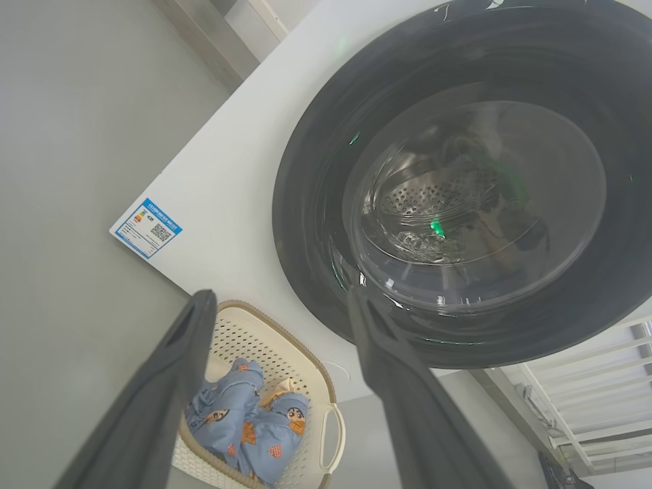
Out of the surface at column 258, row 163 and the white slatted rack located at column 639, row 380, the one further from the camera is the white slatted rack located at column 639, row 380.
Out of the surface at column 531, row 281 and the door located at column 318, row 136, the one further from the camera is the surface at column 531, row 281.
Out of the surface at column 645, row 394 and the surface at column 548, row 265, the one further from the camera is the surface at column 645, row 394.
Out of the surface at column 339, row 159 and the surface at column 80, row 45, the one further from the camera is the surface at column 80, row 45.
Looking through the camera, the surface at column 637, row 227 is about 15.5 in away.
